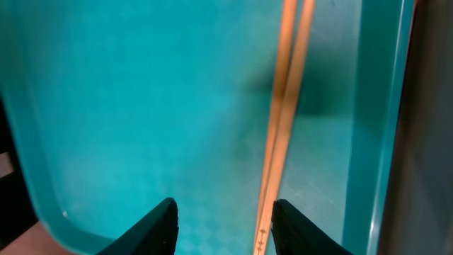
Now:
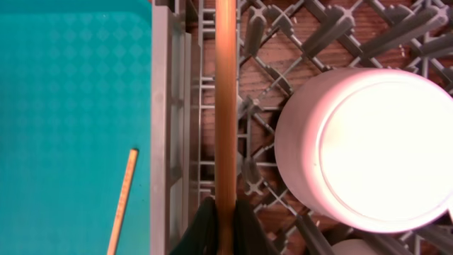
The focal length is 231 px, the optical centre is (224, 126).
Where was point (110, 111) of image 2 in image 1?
out of view
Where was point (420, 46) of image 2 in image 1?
out of view
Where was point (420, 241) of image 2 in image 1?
out of view
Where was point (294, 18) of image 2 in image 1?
out of view
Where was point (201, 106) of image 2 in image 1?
out of view
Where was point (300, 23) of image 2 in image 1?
out of view
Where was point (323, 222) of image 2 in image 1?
out of view
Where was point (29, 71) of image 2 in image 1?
out of view
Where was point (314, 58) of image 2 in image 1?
out of view
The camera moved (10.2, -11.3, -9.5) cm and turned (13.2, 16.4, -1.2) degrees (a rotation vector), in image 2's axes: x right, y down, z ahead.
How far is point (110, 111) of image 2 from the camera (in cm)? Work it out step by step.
Same point in image 1: out of view, so can't triangulate
Estimated depth ≈ 23.7 cm
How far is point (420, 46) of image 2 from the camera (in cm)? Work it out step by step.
Same point in image 1: out of view, so can't triangulate
Estimated depth ≈ 20.1 cm
